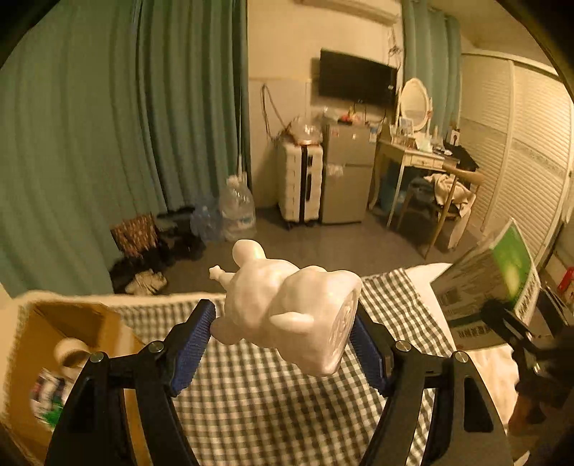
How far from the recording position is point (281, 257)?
4.816ft

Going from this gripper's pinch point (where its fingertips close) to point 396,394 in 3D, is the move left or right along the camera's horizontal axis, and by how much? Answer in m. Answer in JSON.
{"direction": "right", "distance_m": 0.034}

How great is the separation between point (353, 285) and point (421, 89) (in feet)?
7.59

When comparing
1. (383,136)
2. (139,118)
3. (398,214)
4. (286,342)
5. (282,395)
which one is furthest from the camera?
(398,214)

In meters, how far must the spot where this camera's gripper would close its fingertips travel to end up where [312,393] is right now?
0.25

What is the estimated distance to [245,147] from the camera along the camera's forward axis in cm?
169.8

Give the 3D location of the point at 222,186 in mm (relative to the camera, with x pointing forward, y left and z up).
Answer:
(1887, 500, 531)

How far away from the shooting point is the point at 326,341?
0.08m

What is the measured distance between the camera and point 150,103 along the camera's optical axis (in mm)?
1314

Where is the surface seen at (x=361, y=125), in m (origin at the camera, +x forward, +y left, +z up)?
(1.344, -0.599, 0.869)

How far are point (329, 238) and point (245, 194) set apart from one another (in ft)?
2.28

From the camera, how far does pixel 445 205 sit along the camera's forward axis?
1.15 m

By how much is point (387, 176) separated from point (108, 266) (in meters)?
2.33

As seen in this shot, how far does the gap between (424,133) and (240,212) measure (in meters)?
1.89

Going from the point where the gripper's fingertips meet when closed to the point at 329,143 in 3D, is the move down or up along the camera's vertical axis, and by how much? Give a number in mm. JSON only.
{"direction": "up", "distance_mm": 726}

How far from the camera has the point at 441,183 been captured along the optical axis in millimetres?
1189

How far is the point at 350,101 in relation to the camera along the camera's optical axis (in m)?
1.49

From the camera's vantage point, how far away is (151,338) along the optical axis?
1.095 feet

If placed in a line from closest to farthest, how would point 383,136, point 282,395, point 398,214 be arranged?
point 282,395
point 383,136
point 398,214

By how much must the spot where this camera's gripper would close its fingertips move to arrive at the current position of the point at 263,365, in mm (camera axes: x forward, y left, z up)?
(186, 23, -158)

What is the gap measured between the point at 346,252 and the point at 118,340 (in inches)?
57.88

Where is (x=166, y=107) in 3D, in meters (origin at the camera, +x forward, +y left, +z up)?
(1.402, 0.926, 1.155)

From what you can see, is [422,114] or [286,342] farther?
[422,114]

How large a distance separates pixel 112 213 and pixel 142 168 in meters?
0.54

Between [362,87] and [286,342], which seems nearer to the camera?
[286,342]

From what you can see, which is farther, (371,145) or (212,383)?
(371,145)

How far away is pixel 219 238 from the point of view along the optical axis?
1551 millimetres
